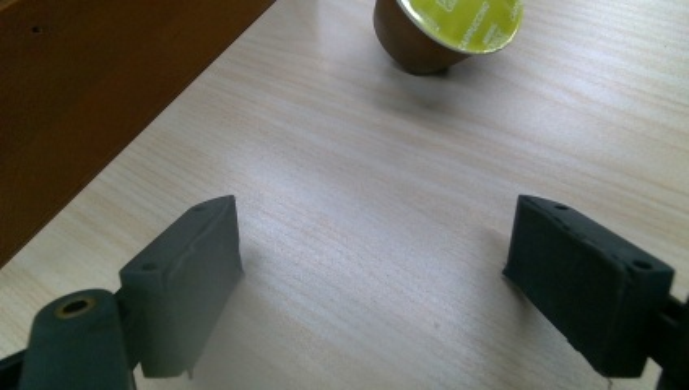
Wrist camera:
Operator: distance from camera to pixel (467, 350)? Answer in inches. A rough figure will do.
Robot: 4 in
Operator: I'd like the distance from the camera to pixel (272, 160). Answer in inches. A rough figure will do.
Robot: 5 in
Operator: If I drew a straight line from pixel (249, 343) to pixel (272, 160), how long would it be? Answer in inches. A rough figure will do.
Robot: 2 in
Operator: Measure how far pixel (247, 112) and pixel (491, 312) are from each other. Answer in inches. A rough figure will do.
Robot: 4 in
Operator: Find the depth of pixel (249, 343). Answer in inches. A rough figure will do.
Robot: 4 in
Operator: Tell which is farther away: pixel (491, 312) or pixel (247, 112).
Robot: pixel (247, 112)
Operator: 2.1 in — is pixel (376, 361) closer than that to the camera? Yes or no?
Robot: no
